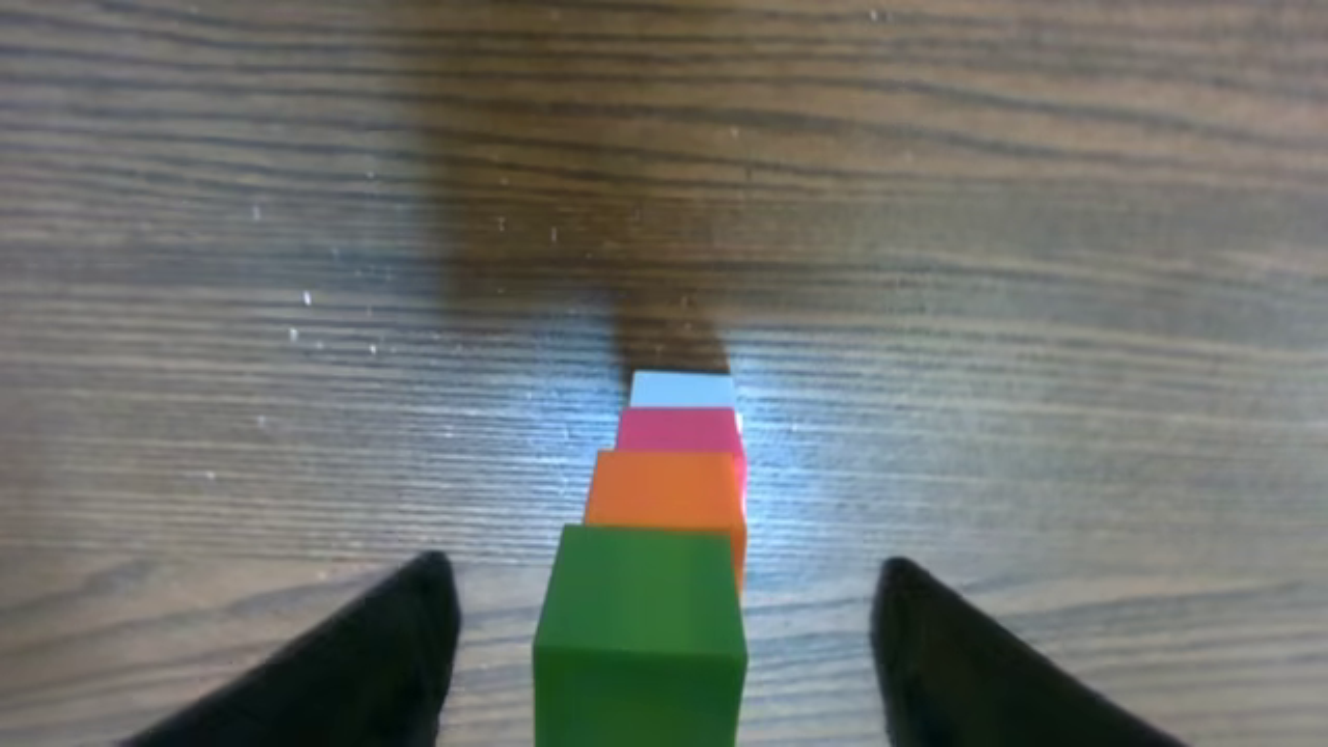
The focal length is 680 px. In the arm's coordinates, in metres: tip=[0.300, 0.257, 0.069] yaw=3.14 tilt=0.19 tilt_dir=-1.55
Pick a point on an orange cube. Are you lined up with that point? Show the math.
Orange cube: at (665, 496)
Going straight down, the gripper lands at: (663, 589)
Gap right in the picture ≈ 0.000 m
Gap up in the picture ≈ 0.006 m
Picture right, in the arm's axes = (cos(yaw), sin(yaw)) = (cos(3.14), sin(3.14)) = (-1.000, 0.002)
Picture up, in the arm's axes = (-sin(yaw), cos(yaw)) = (-0.002, -1.000)
Move = gap right × picture right + gap up × picture up = 0.000 × (-1.000, 0.002) + 0.006 × (-0.002, -1.000) = (0.000, -0.006) m
Goal = tip + move = (0.300, 0.257) + (0.000, -0.006) = (0.300, 0.251) m
Distance to move = √(0.000² + (-0.006)²) = 0.006 m
Lined up (within 0.02 m)? 0.006 < 0.02, so yes
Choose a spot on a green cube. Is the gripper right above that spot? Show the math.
Green cube: at (640, 621)
Going straight down, the gripper lands at: (663, 589)
Gap right in the picture ≈ -0.002 m
Gap up in the picture ≈ 0.005 m (measured parallel to the ground, though from here the point appears below the landing spot)
Picture right, in the arm's axes = (cos(yaw), sin(yaw)) = (cos(3.14), sin(3.14)) = (-1.000, 0.002)
Picture up, in the arm's axes = (-sin(yaw), cos(yaw)) = (-0.002, -1.000)
Move = gap right × picture right + gap up × picture up = -0.002 × (-1.000, 0.002) + 0.005 × (-0.002, -1.000) = (0.002, -0.005) m
Goal = tip + move = (0.300, 0.257) + (0.002, -0.005) = (0.302, 0.252) m
Distance to move = √(0.002² + (-0.005)²) = 0.005 m
Lined up (within 0.02 m)? 0.005 < 0.02, so yes
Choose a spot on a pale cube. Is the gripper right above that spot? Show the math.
Pale cube: at (681, 389)
Going straight down, the gripper lands at: (663, 589)
Gap right in the picture ≈ 0.004 m
Gap up in the picture ≈ 0.004 m
Picture right, in the arm's axes = (cos(yaw), sin(yaw)) = (cos(3.14), sin(3.14)) = (-1.000, 0.002)
Picture up, in the arm's axes = (-sin(yaw), cos(yaw)) = (-0.002, -1.000)
Move = gap right × picture right + gap up × picture up = 0.004 × (-1.000, 0.002) + 0.004 × (-0.002, -1.000) = (-0.004, -0.004) m
Goal = tip + move = (0.300, 0.257) + (-0.004, -0.004) = (0.296, 0.253) m
Distance to move = √((-0.004)² + (-0.004)²) = 0.006 m
Lined up (within 0.02 m)? 0.006 < 0.02, so yes
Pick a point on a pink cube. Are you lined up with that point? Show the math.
Pink cube: at (677, 432)
Going straight down, the gripper lands at: (663, 589)
Gap right in the picture ≈ 0.002 m
Gap up in the picture ≈ 0.007 m
Picture right, in the arm's axes = (cos(yaw), sin(yaw)) = (cos(3.14), sin(3.14)) = (-1.000, 0.002)
Picture up, in the arm's axes = (-sin(yaw), cos(yaw)) = (-0.002, -1.000)
Move = gap right × picture right + gap up × picture up = 0.002 × (-1.000, 0.002) + 0.007 × (-0.002, -1.000) = (-0.002, -0.007) m
Goal = tip + move = (0.300, 0.257) + (-0.002, -0.007) = (0.298, 0.250) m
Distance to move = √((-0.002)² + (-0.007)²) = 0.007 m
Lined up (within 0.02 m)? 0.007 < 0.02, so yes
